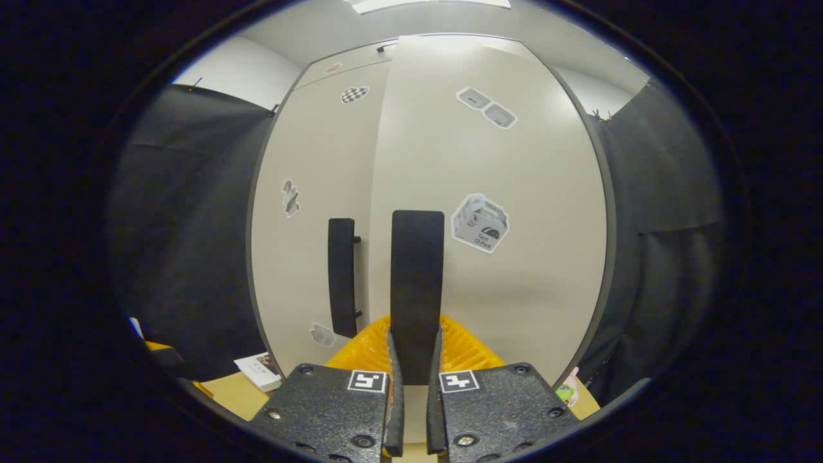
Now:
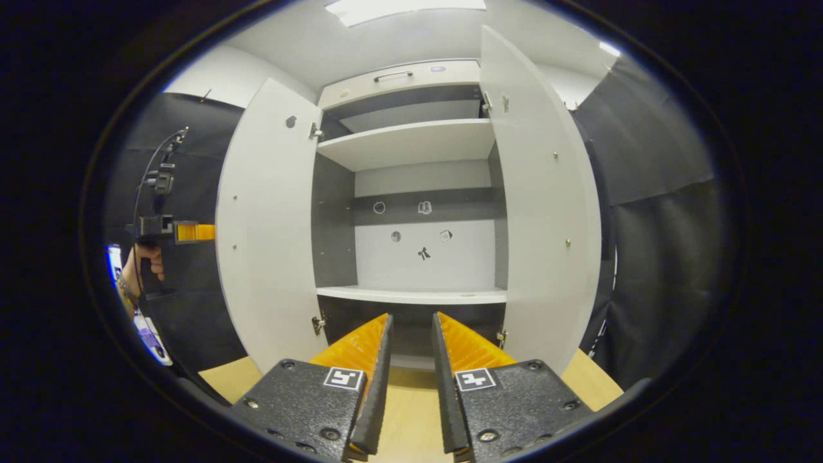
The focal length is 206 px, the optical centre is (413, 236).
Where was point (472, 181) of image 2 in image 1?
hidden
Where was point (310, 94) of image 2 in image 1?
[296, 71]
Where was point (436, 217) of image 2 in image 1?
hidden
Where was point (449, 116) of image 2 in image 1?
hidden
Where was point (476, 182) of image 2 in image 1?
hidden
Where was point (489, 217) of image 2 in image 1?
hidden
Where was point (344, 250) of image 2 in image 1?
hidden
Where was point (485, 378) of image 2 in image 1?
on the gripper
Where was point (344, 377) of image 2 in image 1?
on the gripper
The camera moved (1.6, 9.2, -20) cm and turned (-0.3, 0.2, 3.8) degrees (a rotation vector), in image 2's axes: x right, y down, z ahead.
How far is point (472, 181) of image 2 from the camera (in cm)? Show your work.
Match in image 1: hidden, so can't triangulate
Depth ≈ 64.4 cm
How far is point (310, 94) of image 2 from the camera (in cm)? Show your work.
Match in image 1: (296, 71)
Lens distortion: too large to triangulate
Depth ≈ 43.7 cm
